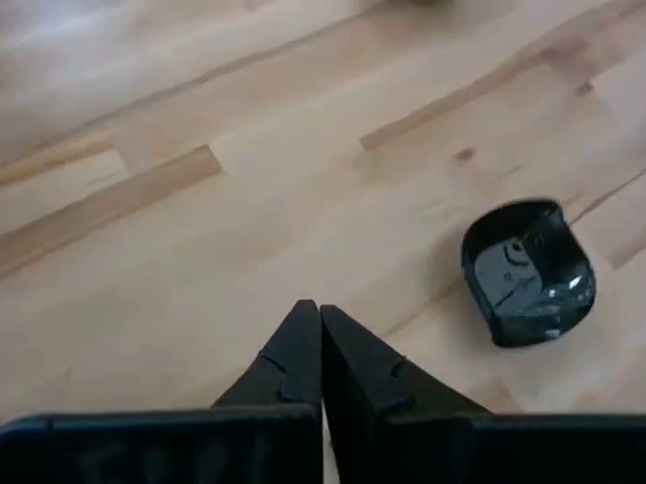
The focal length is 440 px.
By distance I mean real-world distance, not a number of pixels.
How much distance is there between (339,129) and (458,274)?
0.129m

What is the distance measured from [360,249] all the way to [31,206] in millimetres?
202

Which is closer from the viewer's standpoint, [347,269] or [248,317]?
[248,317]

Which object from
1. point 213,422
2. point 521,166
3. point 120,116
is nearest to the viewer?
point 213,422

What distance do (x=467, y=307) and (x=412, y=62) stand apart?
19.5 cm

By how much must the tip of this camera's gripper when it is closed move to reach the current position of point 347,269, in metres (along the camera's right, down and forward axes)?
(0.015, -0.003, 0.168)

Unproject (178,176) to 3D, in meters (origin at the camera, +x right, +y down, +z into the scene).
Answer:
(-0.092, -0.042, 0.271)

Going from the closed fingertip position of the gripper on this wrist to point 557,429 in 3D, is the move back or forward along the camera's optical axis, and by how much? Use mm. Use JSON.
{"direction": "back", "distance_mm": 72}

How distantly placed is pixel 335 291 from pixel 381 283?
31 mm

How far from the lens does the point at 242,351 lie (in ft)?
0.804

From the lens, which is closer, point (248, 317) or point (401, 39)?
point (248, 317)

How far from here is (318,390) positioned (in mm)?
66

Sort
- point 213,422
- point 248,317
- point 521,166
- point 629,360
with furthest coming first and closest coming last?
1. point 521,166
2. point 629,360
3. point 248,317
4. point 213,422

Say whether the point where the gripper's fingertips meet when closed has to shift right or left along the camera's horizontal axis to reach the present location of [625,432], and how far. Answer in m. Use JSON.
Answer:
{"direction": "right", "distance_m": 0.025}

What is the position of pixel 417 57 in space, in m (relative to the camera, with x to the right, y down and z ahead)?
(0.074, -0.147, 0.355)

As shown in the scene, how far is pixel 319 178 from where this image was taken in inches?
11.63

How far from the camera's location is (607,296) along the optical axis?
1.048 feet

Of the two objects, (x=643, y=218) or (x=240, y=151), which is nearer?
(x=240, y=151)

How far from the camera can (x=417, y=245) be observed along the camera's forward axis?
0.296 metres

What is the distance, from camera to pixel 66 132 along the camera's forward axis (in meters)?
0.262

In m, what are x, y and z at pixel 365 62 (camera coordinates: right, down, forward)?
(0.032, -0.138, 0.340)

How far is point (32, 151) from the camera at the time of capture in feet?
0.830

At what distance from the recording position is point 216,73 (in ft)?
0.996

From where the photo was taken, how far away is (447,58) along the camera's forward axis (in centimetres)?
36.2

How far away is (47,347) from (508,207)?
11.35 inches

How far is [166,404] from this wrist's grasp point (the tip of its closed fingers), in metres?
0.158

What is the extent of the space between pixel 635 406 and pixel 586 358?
0.041 meters
